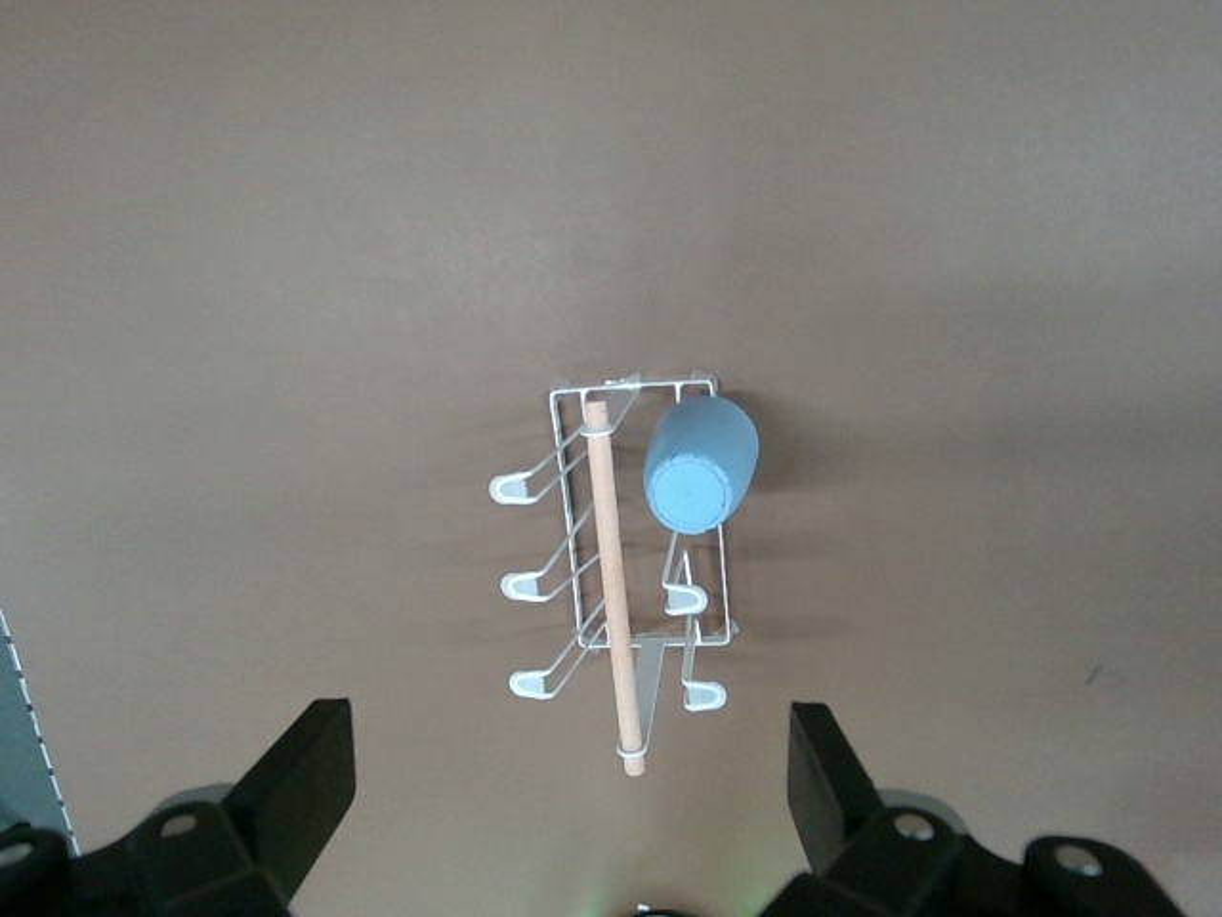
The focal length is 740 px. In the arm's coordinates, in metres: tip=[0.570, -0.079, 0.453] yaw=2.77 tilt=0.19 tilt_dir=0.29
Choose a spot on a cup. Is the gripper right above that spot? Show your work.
Cup: at (699, 465)
Where the gripper would land: (672, 471)
Offset right in the image ≈ 0.017 m
Offset up in the image ≈ 0.004 m
Image right, in the arm's axes = (cos(yaw), sin(yaw)) = (cos(2.77), sin(2.77)) = (-0.932, 0.363)
Image up, in the arm's axes = (-sin(yaw), cos(yaw)) = (-0.363, -0.932)
Move = offset right · image right + offset up · image up = 0.017 · (-0.932, 0.363) + 0.004 · (-0.363, -0.932) = (-0.017, 0.002) m
Goal = tip + move = (0.570, -0.079) + (-0.017, 0.002) = (0.553, -0.077) m
Length of the move = √((-0.017)² + 0.002²) = 0.017 m
Lined up (within 0.02 m)? 0.017 < 0.02, so yes
